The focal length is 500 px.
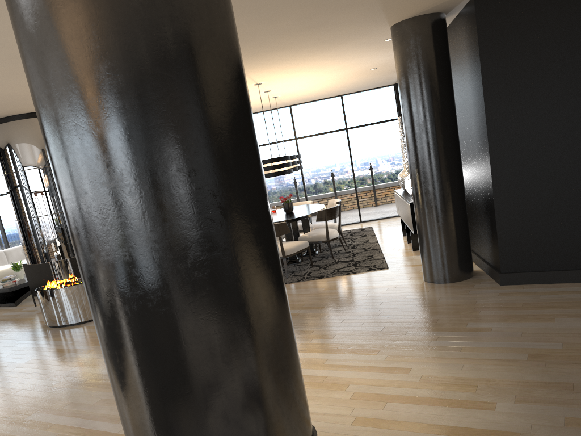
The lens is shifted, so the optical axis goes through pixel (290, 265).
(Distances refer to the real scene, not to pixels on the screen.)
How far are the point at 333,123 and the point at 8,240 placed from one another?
25.5ft

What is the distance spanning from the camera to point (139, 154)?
1.92 meters

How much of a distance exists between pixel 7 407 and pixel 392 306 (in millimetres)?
3627

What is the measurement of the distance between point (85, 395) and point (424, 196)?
3.81 meters

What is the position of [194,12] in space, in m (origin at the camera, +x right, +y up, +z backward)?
(-0.37, 0.98, -1.94)

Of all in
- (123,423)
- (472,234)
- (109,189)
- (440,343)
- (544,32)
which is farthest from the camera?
(472,234)

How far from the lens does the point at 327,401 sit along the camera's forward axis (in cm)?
335

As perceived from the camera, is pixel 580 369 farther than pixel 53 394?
No

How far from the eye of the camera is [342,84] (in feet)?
29.4

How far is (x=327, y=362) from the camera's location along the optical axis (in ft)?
13.1

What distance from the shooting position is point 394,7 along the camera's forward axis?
442 cm

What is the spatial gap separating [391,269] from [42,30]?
17.2 feet

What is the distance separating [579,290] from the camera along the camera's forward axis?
4.51 m

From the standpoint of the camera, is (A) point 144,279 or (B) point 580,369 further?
(B) point 580,369

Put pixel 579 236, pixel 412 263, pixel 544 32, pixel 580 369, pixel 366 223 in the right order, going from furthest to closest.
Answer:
pixel 366 223
pixel 412 263
pixel 579 236
pixel 544 32
pixel 580 369

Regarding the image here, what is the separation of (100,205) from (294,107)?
9319 millimetres

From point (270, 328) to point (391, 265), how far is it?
186 inches

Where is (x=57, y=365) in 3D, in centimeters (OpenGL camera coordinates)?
(-240, -102, -516)

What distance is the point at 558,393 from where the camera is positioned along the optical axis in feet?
9.64

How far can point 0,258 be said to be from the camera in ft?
35.6

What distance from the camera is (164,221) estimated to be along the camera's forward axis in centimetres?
198

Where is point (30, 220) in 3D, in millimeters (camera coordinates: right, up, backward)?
(-3315, 579, -6382)

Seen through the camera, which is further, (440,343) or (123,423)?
(440,343)
